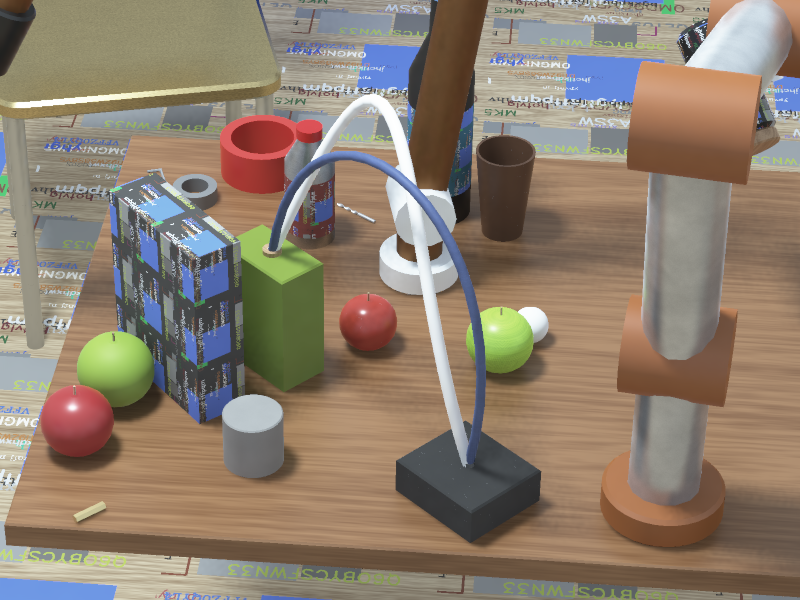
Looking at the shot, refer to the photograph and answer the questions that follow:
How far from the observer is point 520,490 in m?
2.351

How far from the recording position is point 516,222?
274.7 centimetres

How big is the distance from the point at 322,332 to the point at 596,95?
207.4cm

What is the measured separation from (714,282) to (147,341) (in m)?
0.661

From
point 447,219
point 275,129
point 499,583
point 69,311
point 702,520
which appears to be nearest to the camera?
point 702,520

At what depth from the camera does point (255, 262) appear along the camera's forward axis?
2468 mm

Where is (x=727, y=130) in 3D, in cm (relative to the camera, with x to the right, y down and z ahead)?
(27.1, -14.0, 197.1)

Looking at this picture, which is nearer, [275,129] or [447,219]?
[447,219]

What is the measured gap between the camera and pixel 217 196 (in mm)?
2822

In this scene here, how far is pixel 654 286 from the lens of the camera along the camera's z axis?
215.6 cm

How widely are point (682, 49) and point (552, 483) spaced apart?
0.489 metres

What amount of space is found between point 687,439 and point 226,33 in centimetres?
165.0

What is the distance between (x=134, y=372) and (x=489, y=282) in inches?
17.85

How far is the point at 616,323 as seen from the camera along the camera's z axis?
8.639ft

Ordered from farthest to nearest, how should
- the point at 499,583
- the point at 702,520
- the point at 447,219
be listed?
the point at 499,583
the point at 447,219
the point at 702,520

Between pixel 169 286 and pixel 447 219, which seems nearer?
pixel 169 286

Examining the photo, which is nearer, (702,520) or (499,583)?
(702,520)

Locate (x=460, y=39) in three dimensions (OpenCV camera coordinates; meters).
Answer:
(0.064, -0.274, 2.502)

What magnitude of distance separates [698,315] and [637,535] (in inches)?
10.66

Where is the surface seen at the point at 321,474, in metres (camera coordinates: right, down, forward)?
(-0.080, 0.177, 2.415)

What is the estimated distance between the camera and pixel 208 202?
2803mm

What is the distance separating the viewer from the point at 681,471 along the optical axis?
2.306 m

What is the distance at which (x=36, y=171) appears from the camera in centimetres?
425.5
